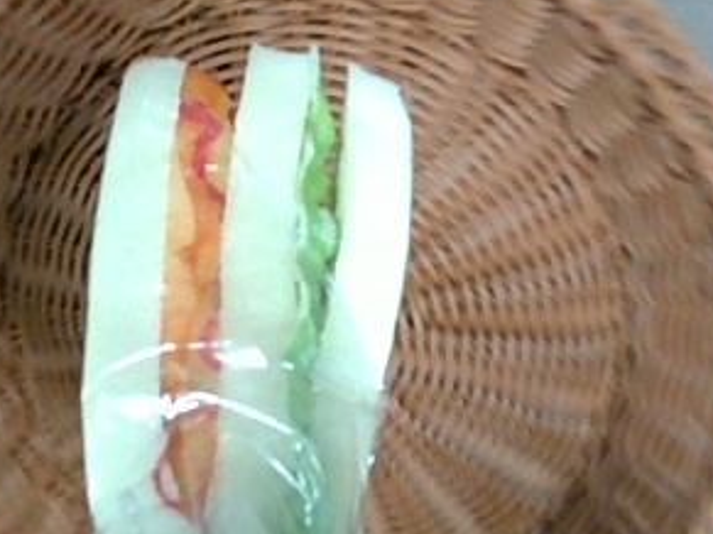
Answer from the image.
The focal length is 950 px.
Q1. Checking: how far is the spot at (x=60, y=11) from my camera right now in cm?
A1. Roughly 28.4 centimeters.

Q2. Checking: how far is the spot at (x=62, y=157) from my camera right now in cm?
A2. Roughly 32.3 centimeters.

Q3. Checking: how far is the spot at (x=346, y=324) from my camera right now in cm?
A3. Roughly 15.6 centimeters.

